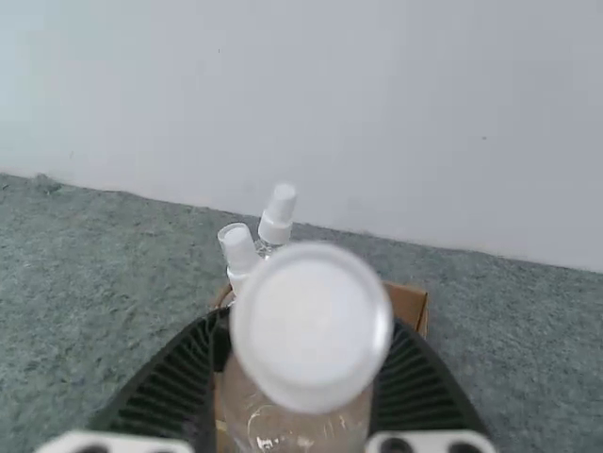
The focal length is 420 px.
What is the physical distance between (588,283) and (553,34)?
0.259m

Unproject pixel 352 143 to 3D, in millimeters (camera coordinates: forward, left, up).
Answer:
(449, -45, 88)

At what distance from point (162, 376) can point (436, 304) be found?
0.362 meters

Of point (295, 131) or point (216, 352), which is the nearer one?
point (216, 352)

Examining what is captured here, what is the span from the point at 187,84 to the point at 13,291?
0.261 metres

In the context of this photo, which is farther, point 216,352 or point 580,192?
point 580,192

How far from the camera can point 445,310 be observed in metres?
0.409

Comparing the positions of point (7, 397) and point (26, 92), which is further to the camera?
point (26, 92)

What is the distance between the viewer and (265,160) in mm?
481

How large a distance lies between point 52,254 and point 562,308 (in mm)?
519

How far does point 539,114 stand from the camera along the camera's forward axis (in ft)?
1.301

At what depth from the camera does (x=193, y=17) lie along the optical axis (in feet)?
1.337

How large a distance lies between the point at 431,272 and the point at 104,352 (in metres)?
0.321

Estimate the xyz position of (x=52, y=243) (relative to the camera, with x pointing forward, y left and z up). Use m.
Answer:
(0.454, 0.275, -0.018)

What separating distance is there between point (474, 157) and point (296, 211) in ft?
0.677

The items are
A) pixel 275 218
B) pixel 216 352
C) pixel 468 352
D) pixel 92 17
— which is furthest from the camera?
pixel 92 17

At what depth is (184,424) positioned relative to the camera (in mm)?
83

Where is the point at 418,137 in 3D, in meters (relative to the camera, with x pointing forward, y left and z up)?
(0.431, -0.110, 0.091)

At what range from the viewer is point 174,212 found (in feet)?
1.699

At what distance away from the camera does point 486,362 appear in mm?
362

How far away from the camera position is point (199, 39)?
0.418 m

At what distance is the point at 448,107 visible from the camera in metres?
0.408

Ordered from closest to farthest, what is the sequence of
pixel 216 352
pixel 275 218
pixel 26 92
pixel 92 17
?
pixel 216 352 → pixel 275 218 → pixel 92 17 → pixel 26 92
